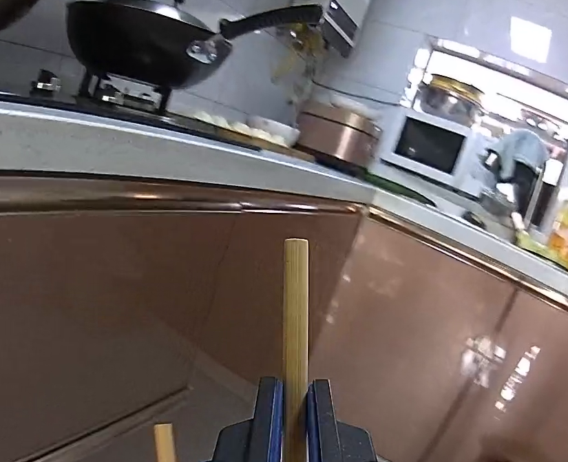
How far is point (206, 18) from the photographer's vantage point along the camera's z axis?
109.0 centimetres

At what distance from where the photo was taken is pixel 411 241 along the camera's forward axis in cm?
106.2

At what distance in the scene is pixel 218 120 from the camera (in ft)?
4.301

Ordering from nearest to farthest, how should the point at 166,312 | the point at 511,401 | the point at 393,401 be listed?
1. the point at 166,312
2. the point at 511,401
3. the point at 393,401

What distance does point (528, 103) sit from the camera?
1.464 m

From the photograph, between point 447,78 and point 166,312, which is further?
point 447,78

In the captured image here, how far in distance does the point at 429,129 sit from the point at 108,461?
58.37 inches

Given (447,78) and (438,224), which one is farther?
(447,78)

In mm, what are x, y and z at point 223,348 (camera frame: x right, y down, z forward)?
(-106, 203, 711)

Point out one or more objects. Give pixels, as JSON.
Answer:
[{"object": "pale bamboo chopstick", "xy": [296, 306]}]

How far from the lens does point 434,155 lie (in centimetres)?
151.1

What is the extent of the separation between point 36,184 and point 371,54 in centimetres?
159.0

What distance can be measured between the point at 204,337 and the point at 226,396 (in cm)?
23.8

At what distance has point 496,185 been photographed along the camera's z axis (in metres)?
1.250

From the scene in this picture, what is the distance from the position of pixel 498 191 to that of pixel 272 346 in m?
0.985

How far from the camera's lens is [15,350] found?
33.1 cm

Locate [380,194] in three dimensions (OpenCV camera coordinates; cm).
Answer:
(25.2, -9.9, 109.5)

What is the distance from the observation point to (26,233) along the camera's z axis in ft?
1.013
